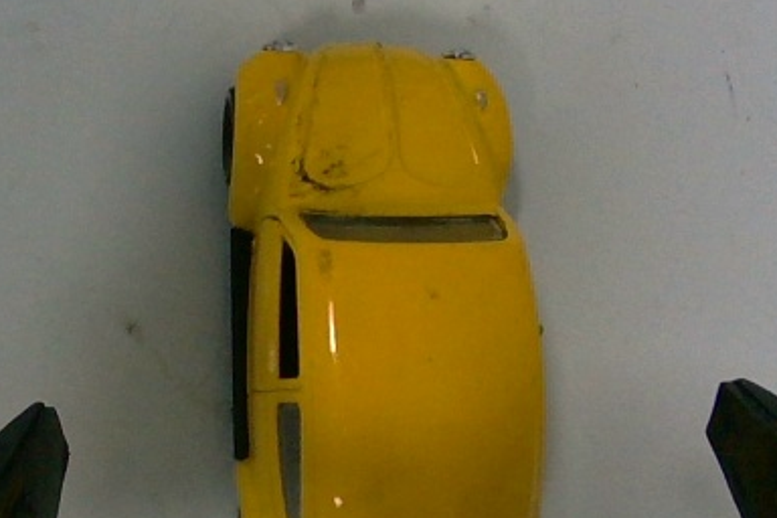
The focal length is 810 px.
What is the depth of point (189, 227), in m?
0.13
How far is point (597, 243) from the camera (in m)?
0.16
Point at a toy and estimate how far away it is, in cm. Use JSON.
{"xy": [389, 367], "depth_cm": 9.9}
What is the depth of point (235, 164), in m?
0.12
